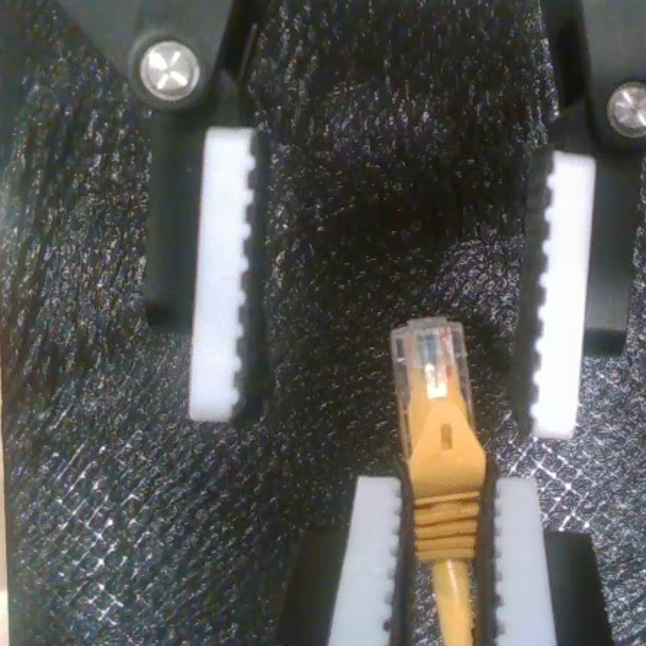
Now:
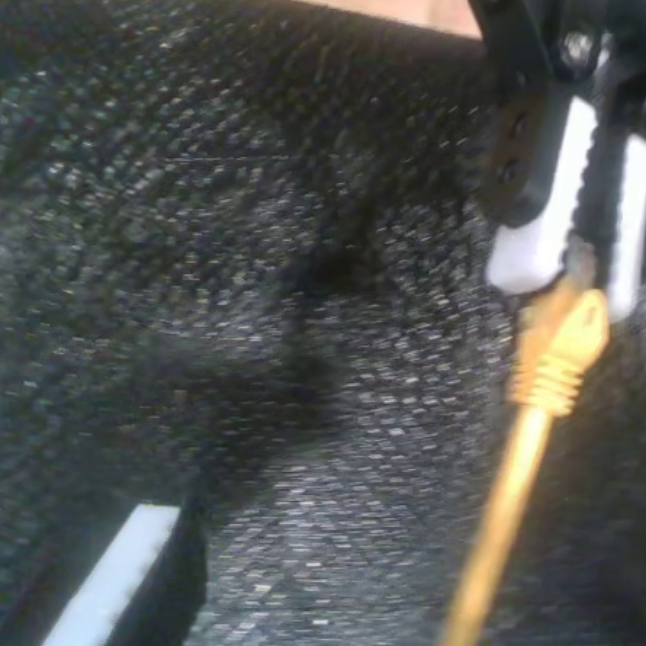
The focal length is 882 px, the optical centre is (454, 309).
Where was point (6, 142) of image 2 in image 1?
[44, 146]
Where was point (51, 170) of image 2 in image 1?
[94, 165]
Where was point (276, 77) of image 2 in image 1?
out of view
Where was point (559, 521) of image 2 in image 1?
out of view
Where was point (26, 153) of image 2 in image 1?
[66, 152]
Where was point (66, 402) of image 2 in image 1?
[160, 409]
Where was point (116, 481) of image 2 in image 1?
[227, 483]
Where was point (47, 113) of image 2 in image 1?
[76, 104]
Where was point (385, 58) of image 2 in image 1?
out of view
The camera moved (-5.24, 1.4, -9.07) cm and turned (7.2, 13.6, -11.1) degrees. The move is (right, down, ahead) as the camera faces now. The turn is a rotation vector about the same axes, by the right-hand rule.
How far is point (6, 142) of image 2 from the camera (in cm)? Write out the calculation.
Same point in image 1: (44, 146)
Lens distortion: small
Without the rotation = (44, 146) rotated by (-7.2, -13.6, 11.1) degrees = (-197, 136)
Shift in x = -197 - 6 = -203 px
Pixels from centre = -197 - 454 = -651 px
Depth = (focal length * move right - pixels from centre * move ahead) / shift = (882 * (-5.24) - (-651) * (-9.07)) / (-203) = (-4621.68 - 5904.57) / (-203) = -10526.25 / (-203) = 51.9 cm
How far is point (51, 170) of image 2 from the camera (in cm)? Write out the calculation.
Same point in image 1: (94, 165)
Lens distortion: small
Without the rotation = (94, 165) rotated by (-7.2, -13.6, 11.1) degrees = (-141, 169)
Shift in x = -141 - 51 = -192 px
Pixels from centre = -141 - 454 = -595 px
Depth = (focal length * move right - pixels from centre * move ahead) / shift = (882 * (-5.24) - (-595) * (-9.07)) / (-192) = (-4621.68 - 5396.65) / (-192) = -10018.33 / (-192) = 52.2 cm
